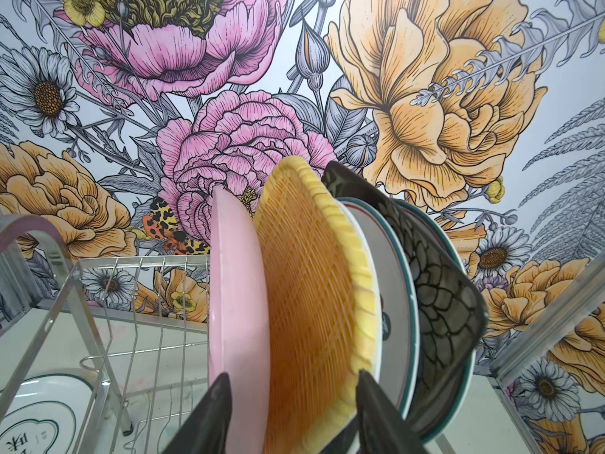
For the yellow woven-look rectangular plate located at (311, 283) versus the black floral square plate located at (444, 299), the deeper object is the yellow woven-look rectangular plate.
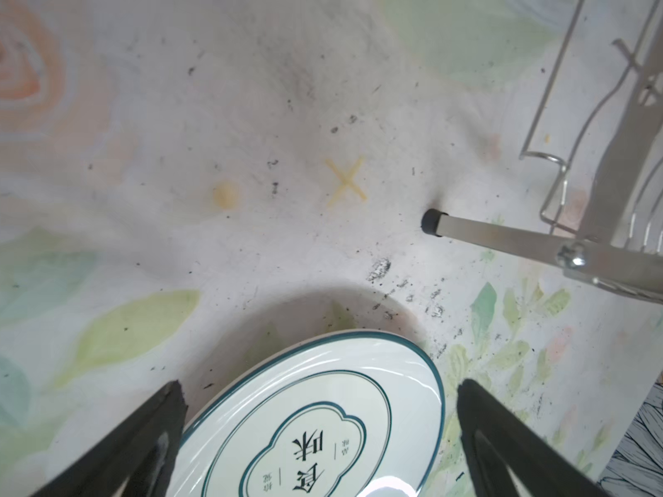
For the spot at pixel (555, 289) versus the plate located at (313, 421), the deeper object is the spot at pixel (555, 289).
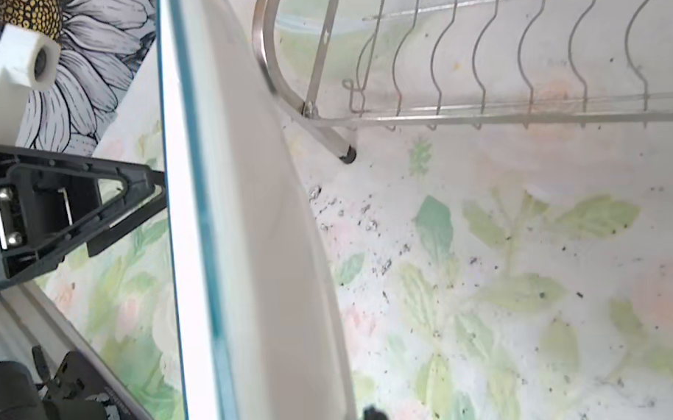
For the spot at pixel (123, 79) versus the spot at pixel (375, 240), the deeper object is the spot at pixel (123, 79).
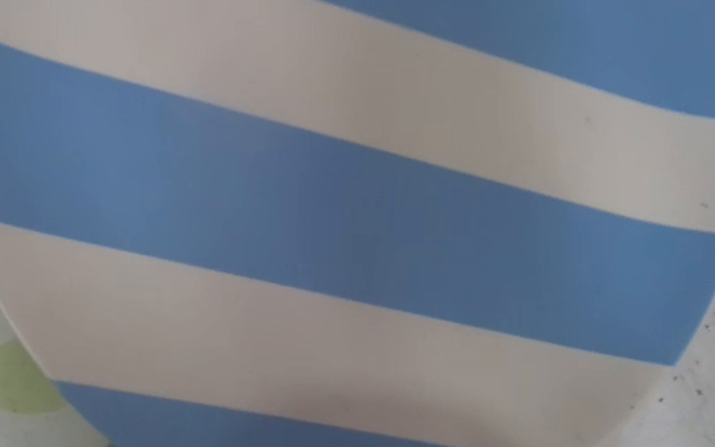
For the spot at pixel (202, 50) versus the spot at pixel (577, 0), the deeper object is the spot at pixel (577, 0).
